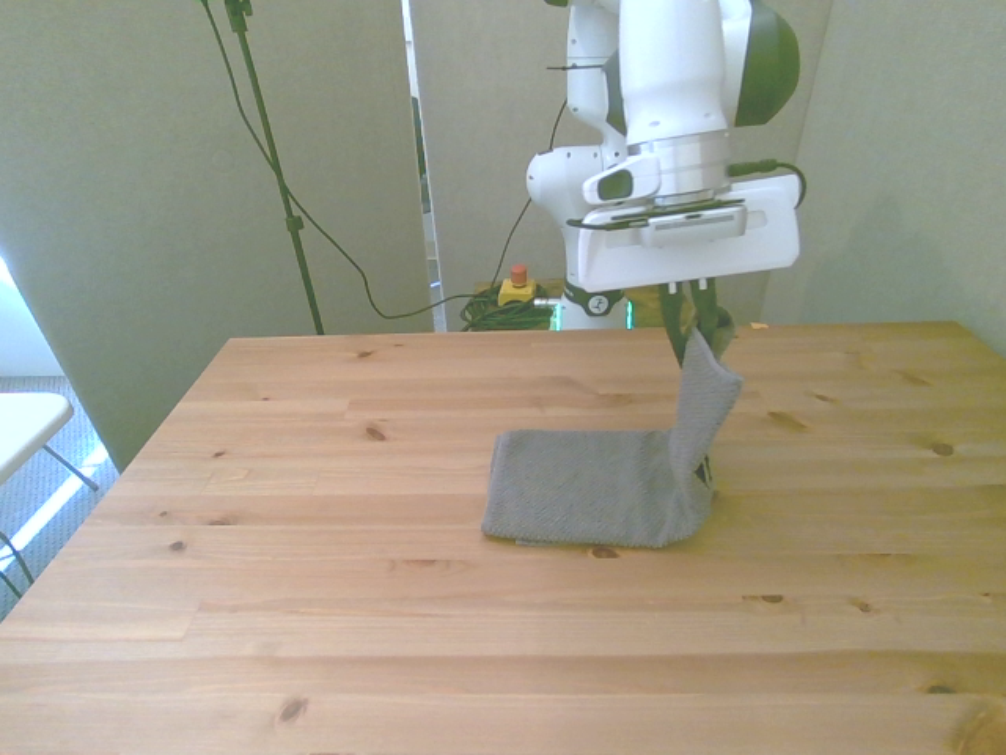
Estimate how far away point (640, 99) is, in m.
0.513
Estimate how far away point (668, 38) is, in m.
0.482
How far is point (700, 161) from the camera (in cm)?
50.9
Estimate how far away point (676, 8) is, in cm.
47.5
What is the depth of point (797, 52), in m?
0.560
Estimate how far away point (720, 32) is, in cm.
48.9
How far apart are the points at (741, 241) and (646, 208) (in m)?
0.090
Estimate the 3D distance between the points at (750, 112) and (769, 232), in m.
0.128
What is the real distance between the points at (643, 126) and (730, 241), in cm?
12.8
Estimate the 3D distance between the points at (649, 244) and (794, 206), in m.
0.126
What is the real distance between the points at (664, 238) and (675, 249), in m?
0.014
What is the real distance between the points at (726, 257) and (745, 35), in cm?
20.1
